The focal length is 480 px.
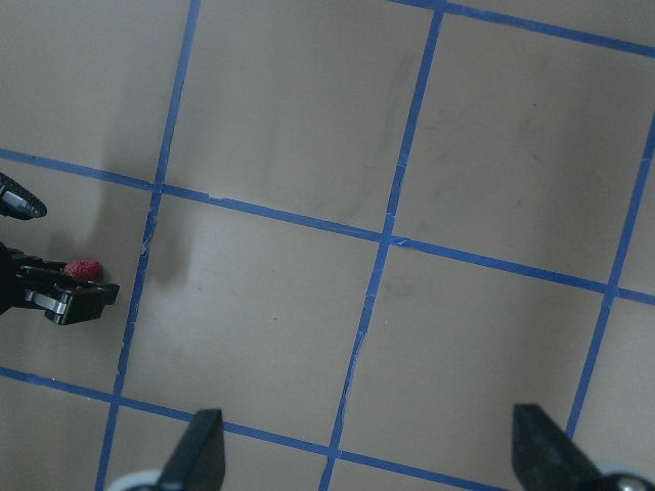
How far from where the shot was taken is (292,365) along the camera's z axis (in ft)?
1.661

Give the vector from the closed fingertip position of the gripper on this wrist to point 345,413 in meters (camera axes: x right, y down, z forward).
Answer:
(0.005, 0.120, 0.347)

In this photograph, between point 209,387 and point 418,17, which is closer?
point 418,17

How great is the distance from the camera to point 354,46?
0.482 m

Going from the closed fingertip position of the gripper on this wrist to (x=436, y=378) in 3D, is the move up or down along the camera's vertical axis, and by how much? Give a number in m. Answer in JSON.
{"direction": "down", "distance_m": 0.082}

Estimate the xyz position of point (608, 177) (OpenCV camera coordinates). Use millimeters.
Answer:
(283, -71, 480)

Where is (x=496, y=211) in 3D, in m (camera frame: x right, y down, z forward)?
(0.172, -0.037, 0.487)

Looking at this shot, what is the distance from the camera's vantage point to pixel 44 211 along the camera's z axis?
0.391 metres

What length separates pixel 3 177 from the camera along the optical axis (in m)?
0.370

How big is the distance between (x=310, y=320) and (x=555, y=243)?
0.265 m

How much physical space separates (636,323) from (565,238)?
0.379 ft

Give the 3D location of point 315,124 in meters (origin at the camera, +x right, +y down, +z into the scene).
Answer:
(-0.013, -0.126, 0.488)

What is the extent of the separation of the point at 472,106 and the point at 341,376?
0.311 m

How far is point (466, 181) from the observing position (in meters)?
0.486

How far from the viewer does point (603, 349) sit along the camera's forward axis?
49.2cm

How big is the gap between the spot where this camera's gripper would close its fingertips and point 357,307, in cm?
34.0

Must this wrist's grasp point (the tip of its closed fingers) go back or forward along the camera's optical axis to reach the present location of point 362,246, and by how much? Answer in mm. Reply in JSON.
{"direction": "forward", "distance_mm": 335}

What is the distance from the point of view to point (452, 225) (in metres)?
0.490

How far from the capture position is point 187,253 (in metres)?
0.503

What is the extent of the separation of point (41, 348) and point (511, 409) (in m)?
0.509

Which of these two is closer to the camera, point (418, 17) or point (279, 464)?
point (418, 17)

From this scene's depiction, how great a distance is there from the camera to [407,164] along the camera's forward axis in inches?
19.19

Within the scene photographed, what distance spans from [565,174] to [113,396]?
532 mm

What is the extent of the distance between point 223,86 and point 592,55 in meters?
0.373
